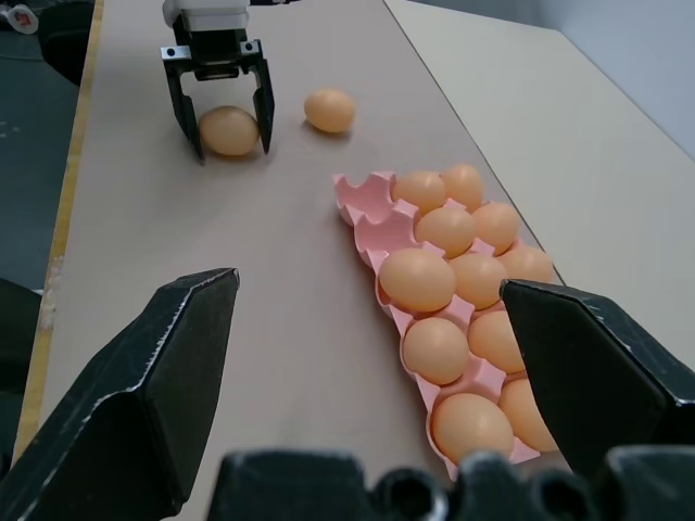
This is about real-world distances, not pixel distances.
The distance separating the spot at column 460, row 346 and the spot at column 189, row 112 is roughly 26.1 cm.
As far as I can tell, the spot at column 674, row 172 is 56.0 cm from the camera.
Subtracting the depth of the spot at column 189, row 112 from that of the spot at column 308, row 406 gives -8.9 cm.
